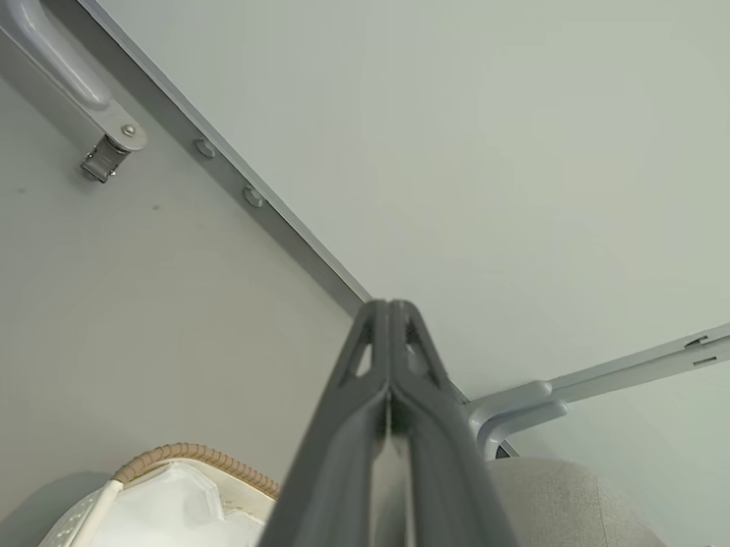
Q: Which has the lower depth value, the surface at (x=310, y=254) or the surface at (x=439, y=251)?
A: Between the surface at (x=310, y=254) and the surface at (x=439, y=251), the lens is nearest to the surface at (x=439, y=251).
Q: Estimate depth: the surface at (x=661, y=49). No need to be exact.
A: The distance from the camera to the surface at (x=661, y=49) is 50 centimetres.
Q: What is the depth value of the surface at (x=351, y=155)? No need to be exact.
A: Measured from the camera, the surface at (x=351, y=155) is 66 centimetres away.
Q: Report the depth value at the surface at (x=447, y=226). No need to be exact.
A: Judging by eye, the surface at (x=447, y=226) is 69 centimetres from the camera.
